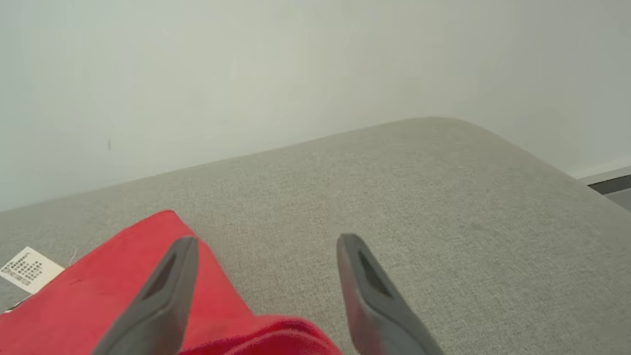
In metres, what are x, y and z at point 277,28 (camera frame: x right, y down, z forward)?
(-0.055, -0.210, 0.576)

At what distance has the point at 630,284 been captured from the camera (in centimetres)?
23.8

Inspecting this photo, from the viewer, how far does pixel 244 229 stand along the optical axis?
0.315 meters

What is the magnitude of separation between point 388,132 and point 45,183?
0.530m

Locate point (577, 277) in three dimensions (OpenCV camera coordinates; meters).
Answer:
(0.168, 0.064, 0.246)

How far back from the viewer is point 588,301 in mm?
228

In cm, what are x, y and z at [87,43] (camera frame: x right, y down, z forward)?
(-30.8, -18.2, 52.0)

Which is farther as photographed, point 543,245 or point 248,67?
point 248,67

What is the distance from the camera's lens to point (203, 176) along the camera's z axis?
1.396 feet

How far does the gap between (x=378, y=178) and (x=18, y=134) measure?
1.740 ft

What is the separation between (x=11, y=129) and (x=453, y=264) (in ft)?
2.032

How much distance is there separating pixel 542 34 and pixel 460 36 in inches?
5.52

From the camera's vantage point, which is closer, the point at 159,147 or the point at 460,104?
the point at 159,147

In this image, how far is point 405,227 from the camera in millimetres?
302

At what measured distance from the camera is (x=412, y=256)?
272 millimetres

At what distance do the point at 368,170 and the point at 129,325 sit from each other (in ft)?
1.090

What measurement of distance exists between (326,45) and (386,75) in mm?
109

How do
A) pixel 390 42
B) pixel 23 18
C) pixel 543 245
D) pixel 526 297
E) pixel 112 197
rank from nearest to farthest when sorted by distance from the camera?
pixel 526 297
pixel 543 245
pixel 112 197
pixel 23 18
pixel 390 42

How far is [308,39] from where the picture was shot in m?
0.592

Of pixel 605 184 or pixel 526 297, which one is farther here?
pixel 605 184

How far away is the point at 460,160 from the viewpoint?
15.72 inches

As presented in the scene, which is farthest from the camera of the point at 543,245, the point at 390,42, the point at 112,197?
the point at 390,42

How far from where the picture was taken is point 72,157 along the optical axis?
1.871 ft
